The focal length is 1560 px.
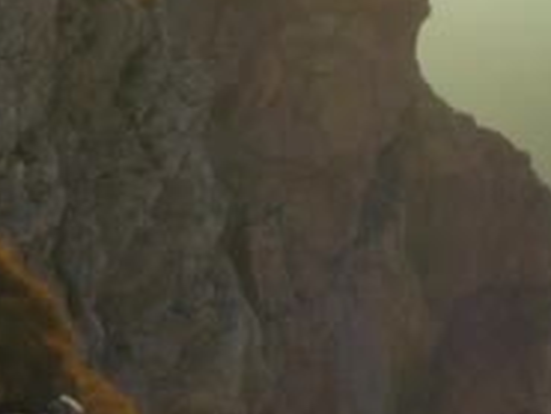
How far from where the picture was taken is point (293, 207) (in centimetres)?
5184

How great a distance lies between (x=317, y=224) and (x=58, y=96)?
1738cm

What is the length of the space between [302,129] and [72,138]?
1639 centimetres

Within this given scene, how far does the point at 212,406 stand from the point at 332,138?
605 inches

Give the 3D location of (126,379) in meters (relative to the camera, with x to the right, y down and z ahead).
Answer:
(-3.50, 4.11, 38.13)

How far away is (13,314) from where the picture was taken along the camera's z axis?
77.0 feet

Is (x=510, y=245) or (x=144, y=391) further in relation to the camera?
(x=510, y=245)

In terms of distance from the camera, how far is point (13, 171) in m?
33.2

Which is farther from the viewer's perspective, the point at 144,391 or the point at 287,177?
the point at 287,177

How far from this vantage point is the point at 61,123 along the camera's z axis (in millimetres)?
36663

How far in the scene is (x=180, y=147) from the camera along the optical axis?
131 feet

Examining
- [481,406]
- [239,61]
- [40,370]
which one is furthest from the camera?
[481,406]

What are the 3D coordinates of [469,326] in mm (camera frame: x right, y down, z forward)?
(7902, 4893, 63498)

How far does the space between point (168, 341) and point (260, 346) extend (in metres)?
5.90

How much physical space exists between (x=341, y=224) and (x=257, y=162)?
4.15 metres

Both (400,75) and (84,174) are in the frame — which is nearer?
(84,174)

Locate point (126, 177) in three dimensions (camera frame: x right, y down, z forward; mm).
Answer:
(-3555, -732, 38341)

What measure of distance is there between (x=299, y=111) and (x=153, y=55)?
1386 cm

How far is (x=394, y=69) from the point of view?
184ft

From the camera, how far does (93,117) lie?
124ft

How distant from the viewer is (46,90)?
1371 inches

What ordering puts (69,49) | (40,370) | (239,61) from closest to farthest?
(40,370) < (69,49) < (239,61)

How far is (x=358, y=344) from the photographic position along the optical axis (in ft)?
176
